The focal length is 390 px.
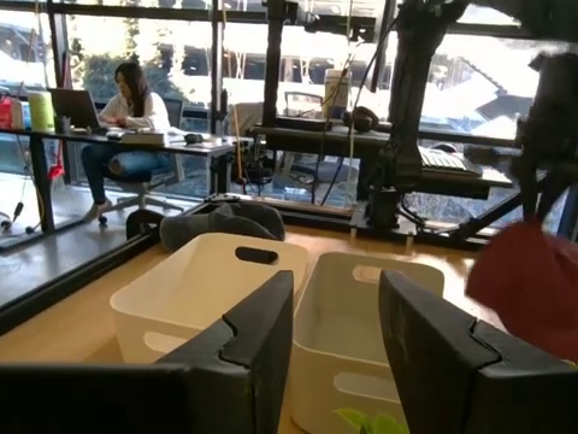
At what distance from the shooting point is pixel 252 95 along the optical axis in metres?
3.049

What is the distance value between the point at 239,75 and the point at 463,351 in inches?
125.68

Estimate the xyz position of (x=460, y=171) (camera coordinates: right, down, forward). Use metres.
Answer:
(0.494, -0.130, 1.102)

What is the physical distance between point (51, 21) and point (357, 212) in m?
3.453

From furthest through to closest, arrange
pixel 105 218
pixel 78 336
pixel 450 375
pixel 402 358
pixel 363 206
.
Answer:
pixel 105 218 > pixel 363 206 > pixel 78 336 > pixel 402 358 > pixel 450 375

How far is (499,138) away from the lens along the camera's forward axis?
2810mm

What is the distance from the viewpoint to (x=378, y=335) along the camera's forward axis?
1.455 feet

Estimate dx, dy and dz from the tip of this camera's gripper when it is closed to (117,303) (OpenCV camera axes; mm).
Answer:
(-160, 53, 225)

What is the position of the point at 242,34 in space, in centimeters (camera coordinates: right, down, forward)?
(-34.6, -136.7, 293.6)

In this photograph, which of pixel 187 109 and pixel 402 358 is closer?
pixel 402 358

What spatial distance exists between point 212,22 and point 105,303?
9.656ft

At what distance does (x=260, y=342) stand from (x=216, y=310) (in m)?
0.413

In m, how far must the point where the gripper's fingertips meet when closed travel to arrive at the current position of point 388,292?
0.018

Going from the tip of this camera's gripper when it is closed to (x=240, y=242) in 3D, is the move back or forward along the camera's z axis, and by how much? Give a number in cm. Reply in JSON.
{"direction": "forward", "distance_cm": 37.5}

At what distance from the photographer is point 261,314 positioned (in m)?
0.076

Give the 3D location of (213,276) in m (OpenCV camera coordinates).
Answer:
(-0.090, 0.072, 0.470)

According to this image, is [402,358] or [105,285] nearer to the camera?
[402,358]

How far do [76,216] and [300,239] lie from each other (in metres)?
2.579

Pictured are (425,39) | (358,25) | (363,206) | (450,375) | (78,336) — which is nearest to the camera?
(450,375)

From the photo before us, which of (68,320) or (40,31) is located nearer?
(68,320)

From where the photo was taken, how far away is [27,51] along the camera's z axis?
3264 mm

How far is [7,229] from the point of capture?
261.1 centimetres

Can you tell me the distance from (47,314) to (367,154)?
0.888 metres

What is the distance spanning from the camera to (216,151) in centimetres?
207.0

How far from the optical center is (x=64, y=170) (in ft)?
10.328

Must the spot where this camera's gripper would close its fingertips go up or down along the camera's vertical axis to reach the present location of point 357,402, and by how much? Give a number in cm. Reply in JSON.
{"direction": "down", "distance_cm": 11.2}

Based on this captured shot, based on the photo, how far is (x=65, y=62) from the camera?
3.254 m
